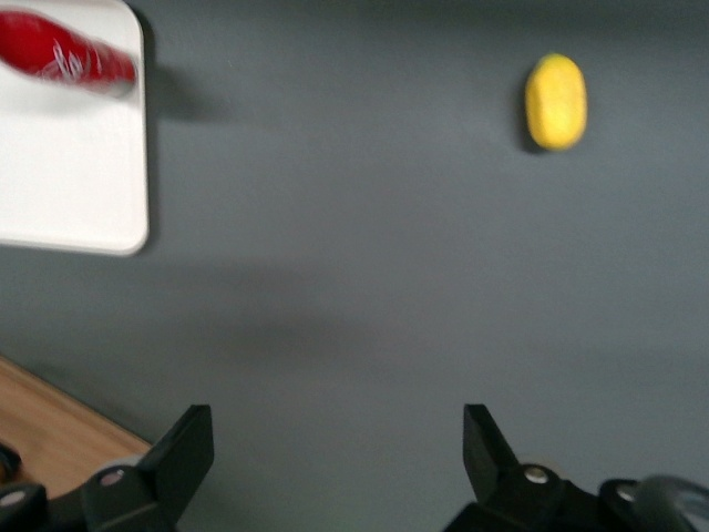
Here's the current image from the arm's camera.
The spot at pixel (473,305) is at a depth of 488 millimetres.
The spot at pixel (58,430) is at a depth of 491 millimetres.
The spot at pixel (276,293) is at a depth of 493 millimetres.
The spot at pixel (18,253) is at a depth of 495 millimetres.
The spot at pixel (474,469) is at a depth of 122 millimetres.
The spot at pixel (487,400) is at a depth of 515 millimetres.
